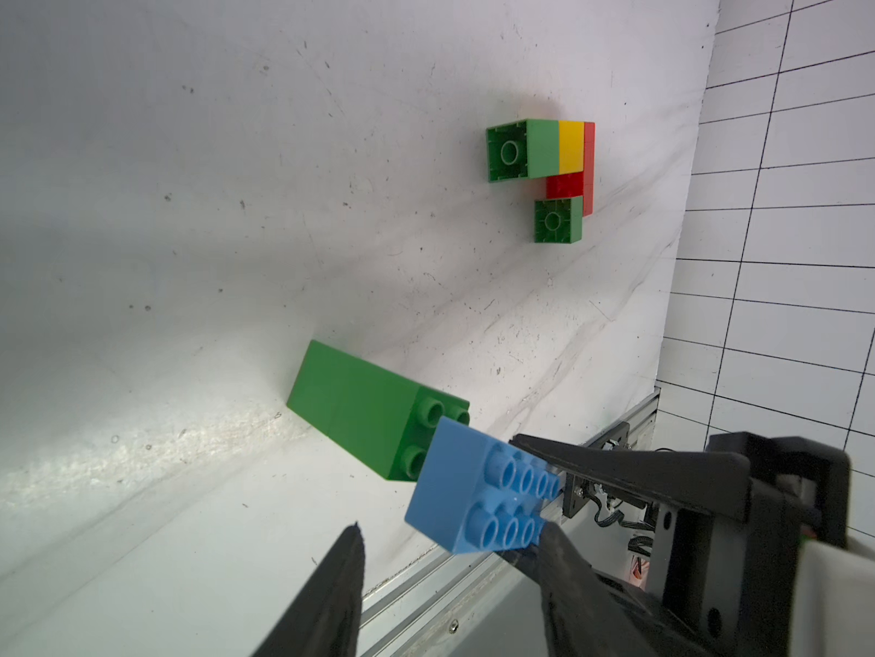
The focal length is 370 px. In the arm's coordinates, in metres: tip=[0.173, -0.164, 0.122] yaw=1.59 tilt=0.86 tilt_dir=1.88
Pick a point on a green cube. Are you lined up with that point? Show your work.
Green cube: pixel (376, 411)
Where the gripper would land if it went straight down: (261, 412)
Error right in the picture ≈ 0.017 m
Error up in the picture ≈ 0.013 m
Picture right, in the arm's axes = (cos(yaw), sin(yaw)) = (cos(1.59), sin(1.59)) = (-0.019, 1.000)
Picture up, in the arm's axes = (-sin(yaw), cos(yaw)) = (-1.000, -0.019)
Move = error right × picture right + error up × picture up = 0.017 × (-0.019, 1.000) + 0.013 × (-1.000, -0.019) = (-0.013, 0.017) m
Goal = tip + move = (0.173, -0.164) + (-0.013, 0.017) = (0.160, -0.147) m
Length of the move = √((-0.013)² + 0.017²) = 0.021 m
Lined up (within 0.02 m)? 0.021 ≥ 0.02, so no
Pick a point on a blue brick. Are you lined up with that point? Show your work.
Blue brick: pixel (482, 489)
Where the gripper would land if it went straight down: (261, 412)
Error right in the picture ≈ 0.021 m
Error up in the picture ≈ 0.002 m
Picture right, in the arm's axes = (cos(yaw), sin(yaw)) = (cos(1.59), sin(1.59)) = (-0.019, 1.000)
Picture up, in the arm's axes = (-sin(yaw), cos(yaw)) = (-1.000, -0.019)
Move = error right × picture right + error up × picture up = 0.021 × (-0.019, 1.000) + 0.002 × (-1.000, -0.019) = (-0.002, 0.021) m
Goal = tip + move = (0.173, -0.164) + (-0.002, 0.021) = (0.171, -0.143) m
Length of the move = √((-0.002)² + 0.021²) = 0.021 m
Lined up (within 0.02 m)? 0.021 ≥ 0.02, so no
